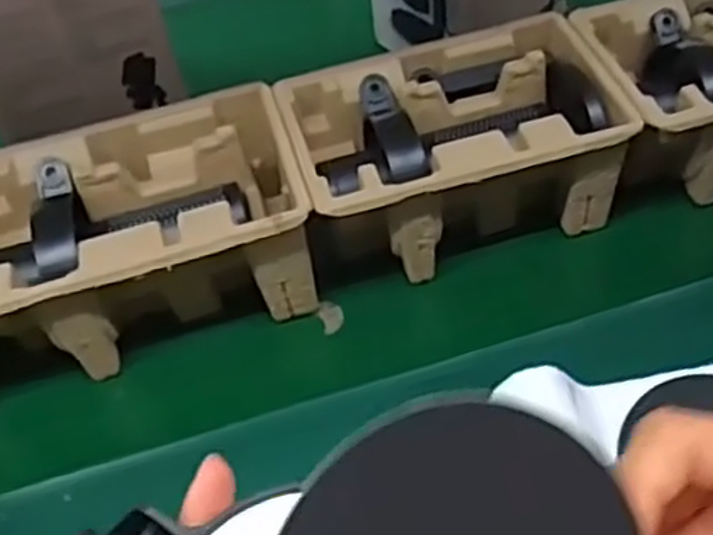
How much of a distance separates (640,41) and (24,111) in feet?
1.552

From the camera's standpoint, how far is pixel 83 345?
592mm

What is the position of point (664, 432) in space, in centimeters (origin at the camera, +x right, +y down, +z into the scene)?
(8.0, 4.3, 22.5)

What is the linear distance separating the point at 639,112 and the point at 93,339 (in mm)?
388

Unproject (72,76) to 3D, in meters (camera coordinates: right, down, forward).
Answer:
(-0.217, -0.147, 0.693)

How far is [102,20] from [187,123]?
0.387 ft

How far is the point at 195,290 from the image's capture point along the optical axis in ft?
2.023

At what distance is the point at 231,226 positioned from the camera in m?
0.546

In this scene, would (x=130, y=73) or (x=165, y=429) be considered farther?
(x=130, y=73)

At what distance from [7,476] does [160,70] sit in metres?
0.323

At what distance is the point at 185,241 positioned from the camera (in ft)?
1.782

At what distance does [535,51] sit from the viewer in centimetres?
62.3

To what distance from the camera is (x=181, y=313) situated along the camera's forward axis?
62.3cm

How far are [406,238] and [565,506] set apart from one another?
0.393 meters

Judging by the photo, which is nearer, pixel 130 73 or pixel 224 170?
pixel 224 170

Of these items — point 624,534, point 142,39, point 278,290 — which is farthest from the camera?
point 142,39

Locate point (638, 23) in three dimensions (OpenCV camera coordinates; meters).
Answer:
(0.211, -0.183, 0.640)

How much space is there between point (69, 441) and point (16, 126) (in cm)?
24.8

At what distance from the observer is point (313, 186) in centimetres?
56.0

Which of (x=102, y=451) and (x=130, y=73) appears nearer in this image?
(x=102, y=451)

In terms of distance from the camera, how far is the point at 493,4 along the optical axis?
725mm

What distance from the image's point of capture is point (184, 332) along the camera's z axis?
632 mm

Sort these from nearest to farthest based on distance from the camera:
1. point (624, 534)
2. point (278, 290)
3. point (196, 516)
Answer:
point (624, 534)
point (196, 516)
point (278, 290)
